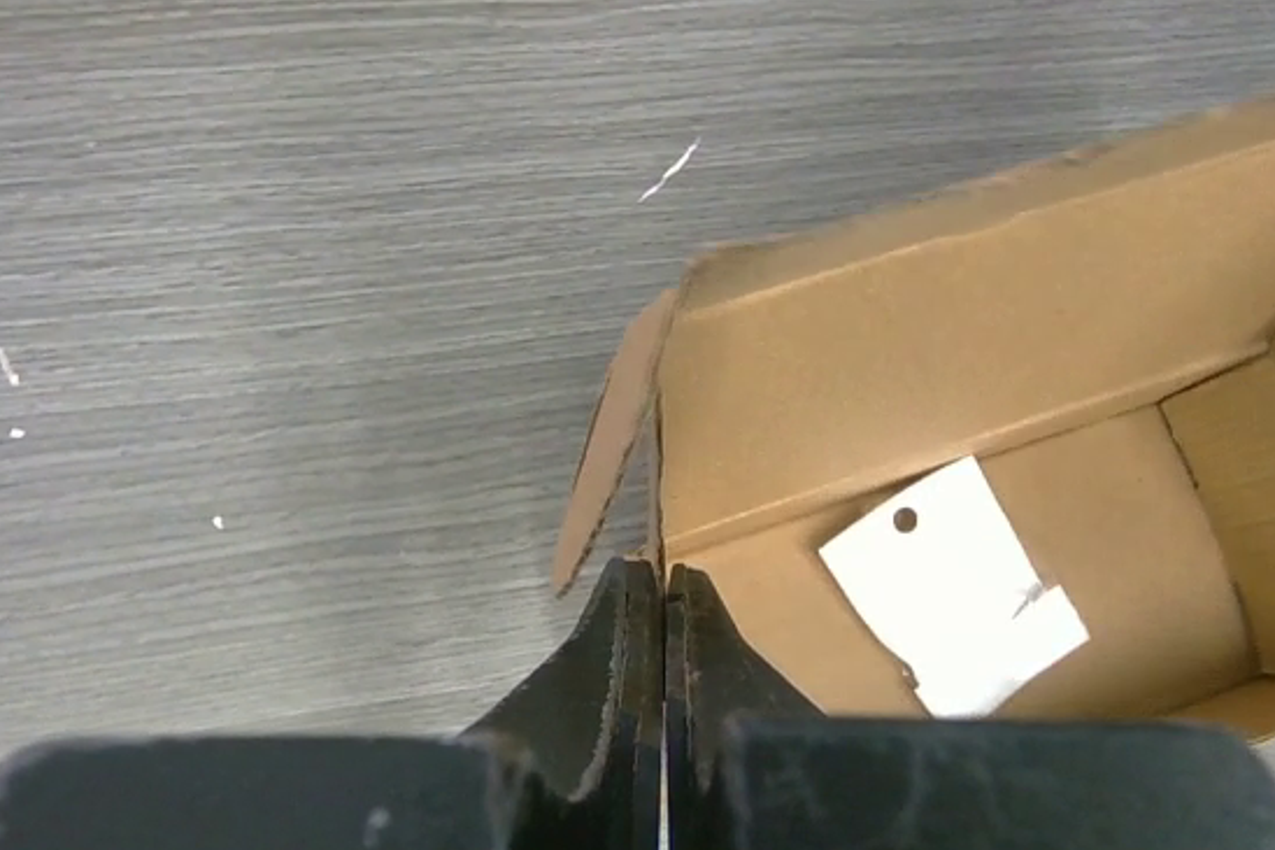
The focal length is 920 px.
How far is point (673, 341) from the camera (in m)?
0.13
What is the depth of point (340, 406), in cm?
24.9
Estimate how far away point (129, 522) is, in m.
0.24
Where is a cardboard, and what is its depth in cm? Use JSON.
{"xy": [1157, 322], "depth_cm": 19.3}
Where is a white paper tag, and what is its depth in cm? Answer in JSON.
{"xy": [936, 574], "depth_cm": 25.6}
